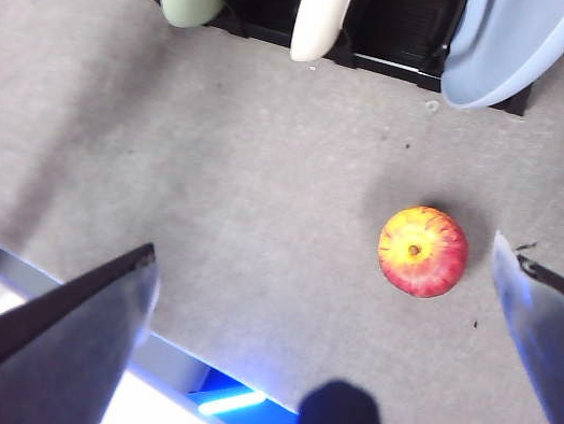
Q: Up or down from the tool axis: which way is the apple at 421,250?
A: Down.
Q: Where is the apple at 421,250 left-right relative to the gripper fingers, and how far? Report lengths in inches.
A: 2.8in right.
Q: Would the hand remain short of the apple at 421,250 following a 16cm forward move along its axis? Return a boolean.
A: True
